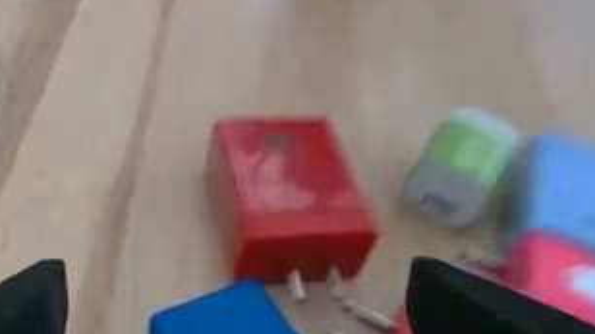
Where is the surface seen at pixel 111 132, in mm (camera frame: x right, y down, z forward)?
(-75, -14, 242)

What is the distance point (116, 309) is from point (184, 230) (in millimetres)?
39

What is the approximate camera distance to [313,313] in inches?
8.14

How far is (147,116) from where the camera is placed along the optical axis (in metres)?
0.252

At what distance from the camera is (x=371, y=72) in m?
0.308

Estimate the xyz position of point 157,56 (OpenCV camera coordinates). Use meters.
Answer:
(-0.065, -0.051, 0.281)

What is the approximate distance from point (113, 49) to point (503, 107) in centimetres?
18.2

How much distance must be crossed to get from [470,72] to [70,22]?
0.195 meters

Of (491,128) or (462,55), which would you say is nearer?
(491,128)

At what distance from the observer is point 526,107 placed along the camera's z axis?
0.315m

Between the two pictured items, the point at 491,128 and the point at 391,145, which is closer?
the point at 491,128

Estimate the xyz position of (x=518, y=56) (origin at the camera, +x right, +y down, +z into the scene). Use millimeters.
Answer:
(109, -56, 344)

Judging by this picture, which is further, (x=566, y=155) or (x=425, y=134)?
(x=425, y=134)

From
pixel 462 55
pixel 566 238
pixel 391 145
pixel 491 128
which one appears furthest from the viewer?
pixel 462 55

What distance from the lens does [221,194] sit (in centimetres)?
22.0

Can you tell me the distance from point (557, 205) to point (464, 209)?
0.094ft

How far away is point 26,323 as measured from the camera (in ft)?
0.256

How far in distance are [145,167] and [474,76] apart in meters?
0.173

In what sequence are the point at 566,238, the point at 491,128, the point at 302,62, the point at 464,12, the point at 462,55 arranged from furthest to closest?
the point at 464,12, the point at 462,55, the point at 302,62, the point at 491,128, the point at 566,238

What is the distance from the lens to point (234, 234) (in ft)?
0.664

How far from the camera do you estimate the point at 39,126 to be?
234 mm

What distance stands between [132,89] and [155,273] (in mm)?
95

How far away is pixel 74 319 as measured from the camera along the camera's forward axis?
0.183 metres
